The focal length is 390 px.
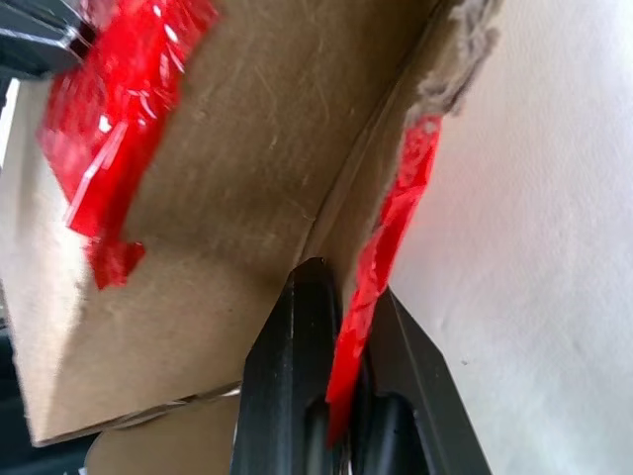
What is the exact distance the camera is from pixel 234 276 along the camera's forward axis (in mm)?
97

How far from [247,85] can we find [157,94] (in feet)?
0.054

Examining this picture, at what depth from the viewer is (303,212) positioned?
98 mm

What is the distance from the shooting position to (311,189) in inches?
3.79

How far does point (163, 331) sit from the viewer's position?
9.3cm

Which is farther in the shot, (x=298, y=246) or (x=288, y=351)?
(x=298, y=246)

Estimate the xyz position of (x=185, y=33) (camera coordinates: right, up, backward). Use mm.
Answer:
(-22, 35, -67)

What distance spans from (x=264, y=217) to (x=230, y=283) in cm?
1.9

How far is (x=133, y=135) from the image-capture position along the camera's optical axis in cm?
7.3

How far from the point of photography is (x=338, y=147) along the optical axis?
0.094 metres

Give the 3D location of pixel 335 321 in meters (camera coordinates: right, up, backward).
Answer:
(0.004, -0.015, -0.067)

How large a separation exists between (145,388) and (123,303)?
0.030m

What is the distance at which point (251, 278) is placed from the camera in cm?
9.9

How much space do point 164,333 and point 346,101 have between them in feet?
0.227

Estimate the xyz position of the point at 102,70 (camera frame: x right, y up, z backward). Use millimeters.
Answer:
(-41, 33, -77)

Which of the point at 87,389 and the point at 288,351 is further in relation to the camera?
the point at 87,389

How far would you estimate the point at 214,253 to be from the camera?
90 millimetres

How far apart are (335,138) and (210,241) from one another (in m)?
0.038

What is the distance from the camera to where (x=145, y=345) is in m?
0.094

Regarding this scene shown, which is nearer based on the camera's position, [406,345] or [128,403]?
[406,345]
